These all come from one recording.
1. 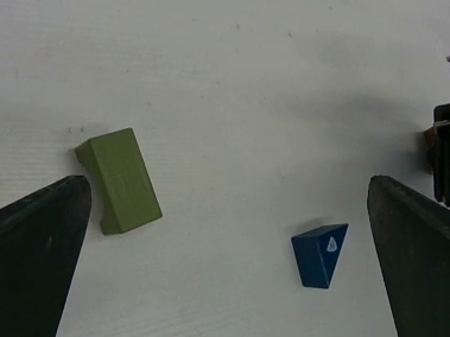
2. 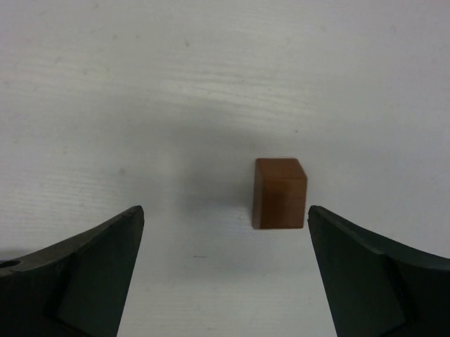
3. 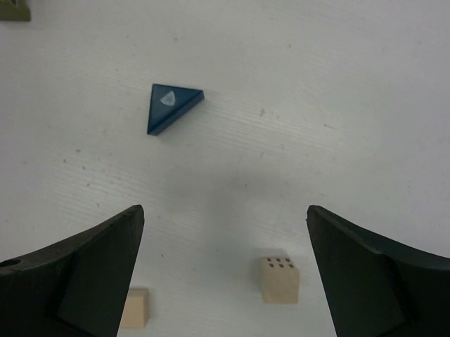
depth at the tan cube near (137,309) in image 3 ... 239 millimetres
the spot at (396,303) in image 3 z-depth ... 72 millimetres
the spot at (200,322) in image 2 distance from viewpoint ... 212 millimetres
